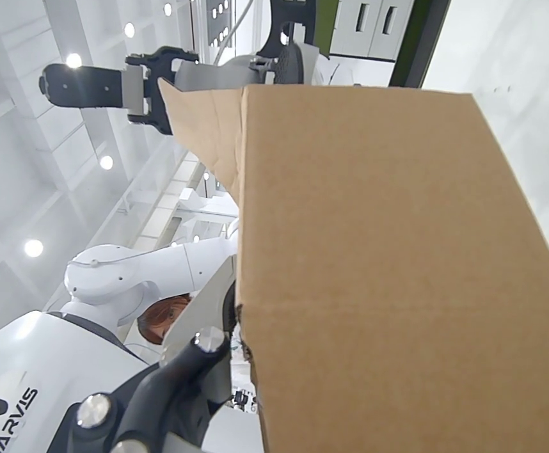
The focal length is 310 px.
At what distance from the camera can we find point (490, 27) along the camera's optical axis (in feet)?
1.002

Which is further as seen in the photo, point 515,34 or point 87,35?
point 87,35

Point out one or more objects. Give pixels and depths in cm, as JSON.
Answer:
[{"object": "carton", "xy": [399, 288], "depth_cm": 6.8}]

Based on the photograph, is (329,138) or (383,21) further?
(383,21)

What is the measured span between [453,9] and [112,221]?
5472mm

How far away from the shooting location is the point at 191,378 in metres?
0.071

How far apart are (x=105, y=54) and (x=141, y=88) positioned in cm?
549.6

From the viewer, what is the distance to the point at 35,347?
0.330 meters

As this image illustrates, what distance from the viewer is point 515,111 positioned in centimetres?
26.4

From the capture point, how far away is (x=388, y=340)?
2.41 inches

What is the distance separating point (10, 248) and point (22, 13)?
2.895 meters

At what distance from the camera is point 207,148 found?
14.0 centimetres

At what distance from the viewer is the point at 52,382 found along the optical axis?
0.299 meters

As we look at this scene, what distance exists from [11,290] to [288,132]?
5.087 meters

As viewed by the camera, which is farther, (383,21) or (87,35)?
(87,35)

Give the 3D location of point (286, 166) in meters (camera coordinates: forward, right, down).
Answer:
(0.086, 0.003, -0.017)

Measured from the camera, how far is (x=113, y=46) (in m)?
4.531

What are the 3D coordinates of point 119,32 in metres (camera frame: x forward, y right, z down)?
(4.568, -2.356, -2.975)
